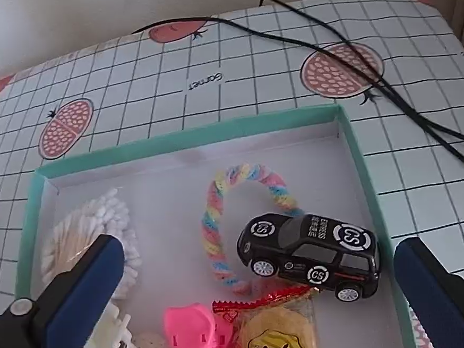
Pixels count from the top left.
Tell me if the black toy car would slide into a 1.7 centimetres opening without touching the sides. no
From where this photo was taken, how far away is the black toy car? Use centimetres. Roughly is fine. 14
